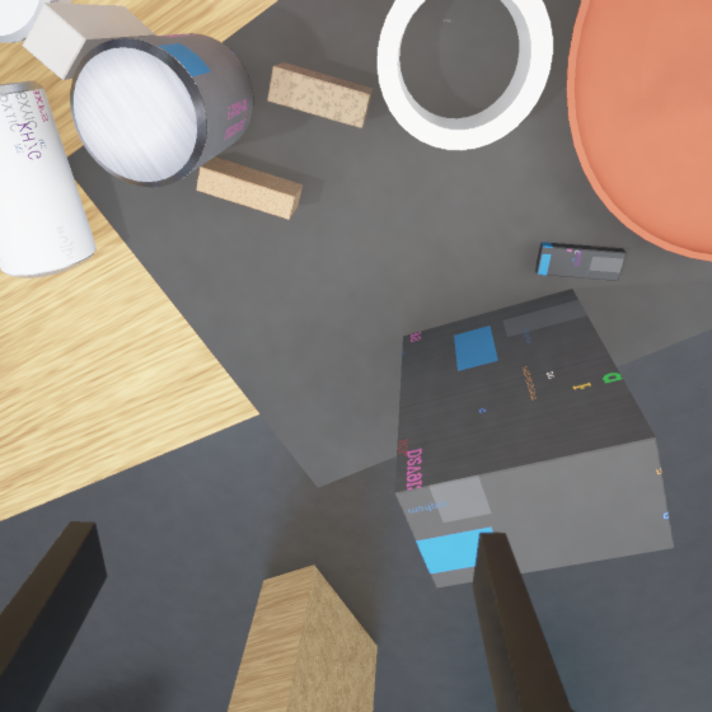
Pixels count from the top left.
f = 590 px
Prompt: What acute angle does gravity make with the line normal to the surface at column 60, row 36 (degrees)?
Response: 0

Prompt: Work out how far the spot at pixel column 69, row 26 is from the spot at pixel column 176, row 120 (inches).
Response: 2.8

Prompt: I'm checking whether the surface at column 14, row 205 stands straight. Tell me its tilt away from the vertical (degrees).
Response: 71

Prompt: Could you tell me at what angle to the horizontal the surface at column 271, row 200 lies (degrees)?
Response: 0

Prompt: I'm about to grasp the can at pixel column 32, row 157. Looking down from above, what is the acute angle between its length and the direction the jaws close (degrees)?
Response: 83

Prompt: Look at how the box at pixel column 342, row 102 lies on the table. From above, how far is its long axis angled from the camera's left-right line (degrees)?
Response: 15

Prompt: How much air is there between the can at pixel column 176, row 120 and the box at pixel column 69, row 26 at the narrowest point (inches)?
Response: 0.3

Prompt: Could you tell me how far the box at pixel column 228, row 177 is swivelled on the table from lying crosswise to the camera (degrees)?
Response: 16

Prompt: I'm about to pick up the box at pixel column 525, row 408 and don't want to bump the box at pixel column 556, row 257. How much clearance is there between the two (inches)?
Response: 0.5

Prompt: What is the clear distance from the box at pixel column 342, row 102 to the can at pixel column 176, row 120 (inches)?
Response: 0.7

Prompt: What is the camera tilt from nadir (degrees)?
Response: 30

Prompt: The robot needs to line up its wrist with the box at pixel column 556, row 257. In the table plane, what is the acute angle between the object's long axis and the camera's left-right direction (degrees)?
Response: 3

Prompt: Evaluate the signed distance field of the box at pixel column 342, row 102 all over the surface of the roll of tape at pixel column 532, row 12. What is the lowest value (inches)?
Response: 0.3

